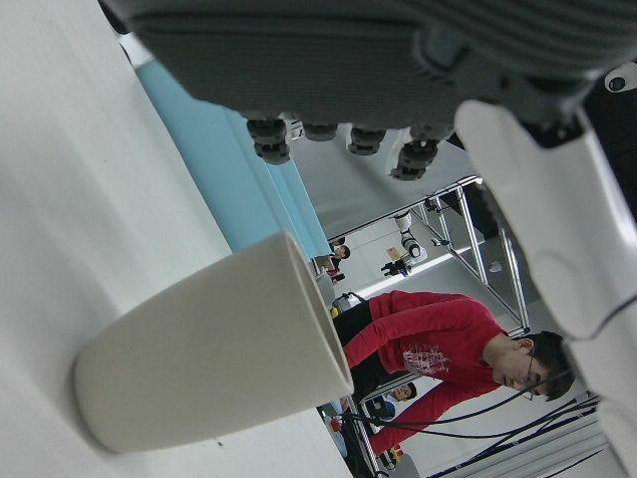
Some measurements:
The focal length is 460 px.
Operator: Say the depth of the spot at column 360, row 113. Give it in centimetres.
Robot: about 9.4 centimetres
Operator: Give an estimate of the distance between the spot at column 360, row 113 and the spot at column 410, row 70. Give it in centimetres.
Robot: about 1.6 centimetres
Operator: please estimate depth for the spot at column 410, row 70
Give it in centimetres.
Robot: about 8.1 centimetres
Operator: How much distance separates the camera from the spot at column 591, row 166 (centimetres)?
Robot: about 7.0 centimetres
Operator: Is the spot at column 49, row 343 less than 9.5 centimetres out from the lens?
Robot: no
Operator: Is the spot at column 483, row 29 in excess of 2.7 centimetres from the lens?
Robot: yes
